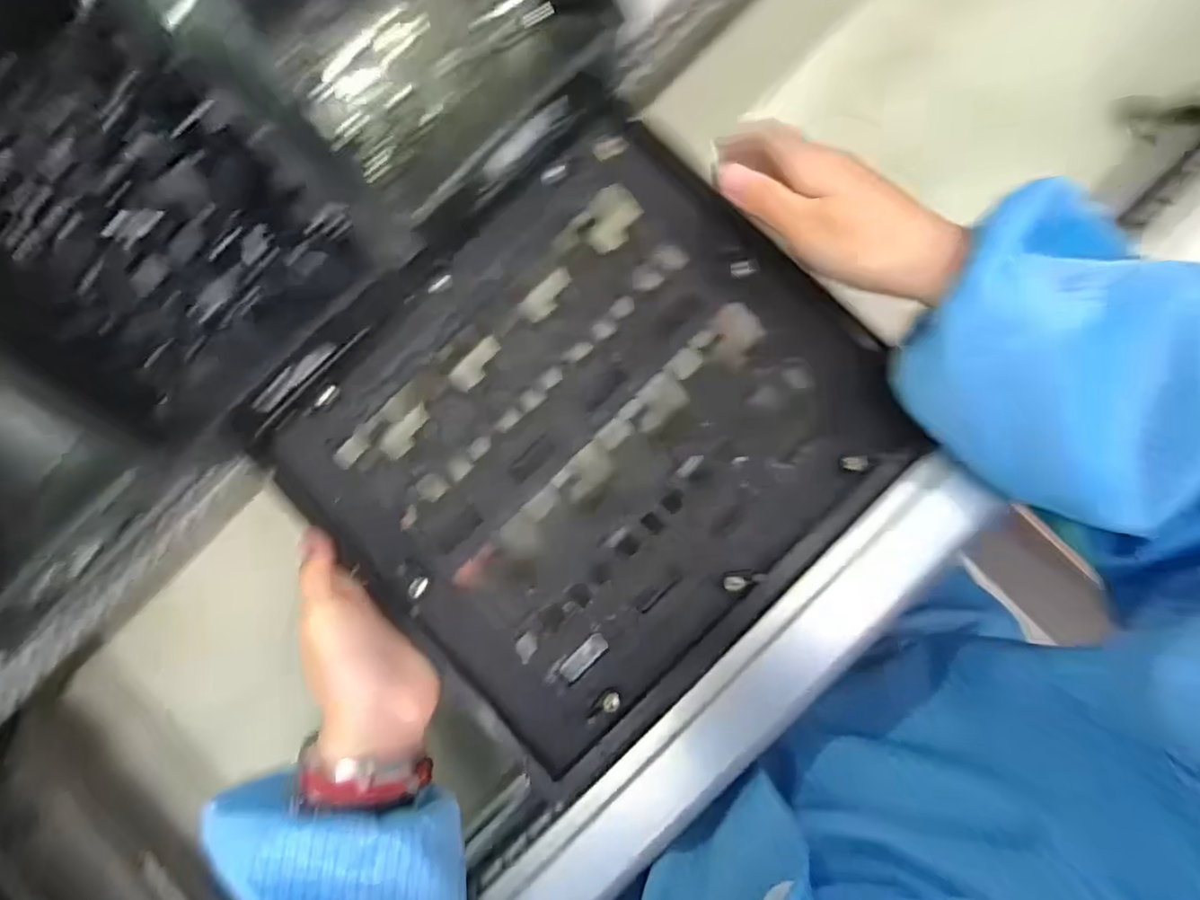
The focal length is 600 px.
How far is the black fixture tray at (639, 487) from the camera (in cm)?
33.4
